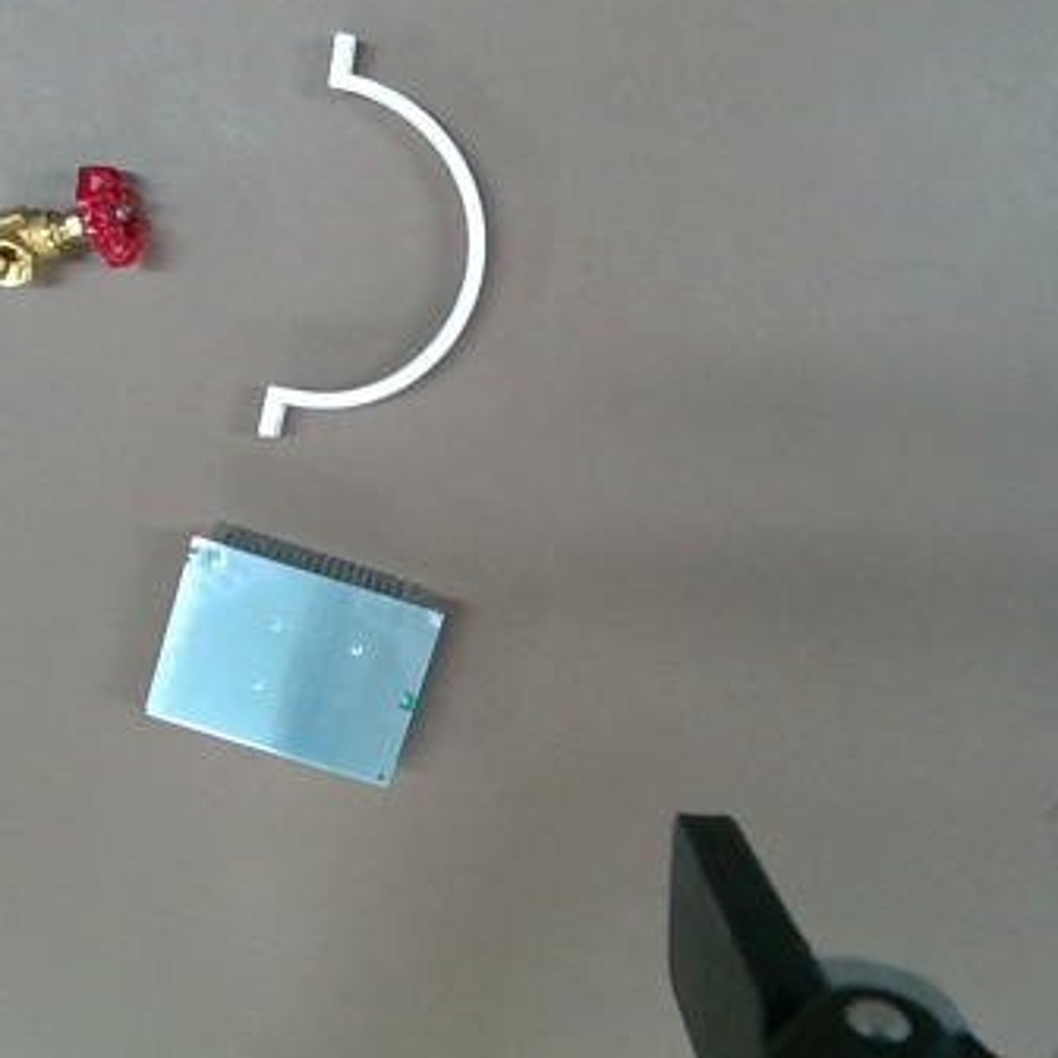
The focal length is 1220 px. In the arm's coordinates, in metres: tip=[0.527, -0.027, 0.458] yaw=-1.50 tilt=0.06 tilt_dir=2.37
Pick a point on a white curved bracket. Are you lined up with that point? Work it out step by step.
White curved bracket: at (284, 398)
Spot straight below the gripper: (411, 423)
Error right in the image ≈ -0.061 m
Error up in the image ≈ 0.017 m
Image right, in the arm's axes = (cos(yaw), sin(yaw)) = (cos(-1.50), sin(-1.50)) = (0.071, -0.997)
Image up, in the arm's axes = (-sin(yaw), cos(yaw)) = (0.997, 0.071)
Move = error right · image right + error up · image up = -0.061 · (0.071, -0.997) + 0.017 · (0.997, 0.071) = (0.013, 0.062) m
New position = tip + move = (0.527, -0.027) + (0.013, 0.062) = (0.540, 0.035) m
Distance to move = √(0.013² + 0.062²) = 0.063 m
Lined up (within 0.02 m)? 0.063 ≥ 0.02, so no
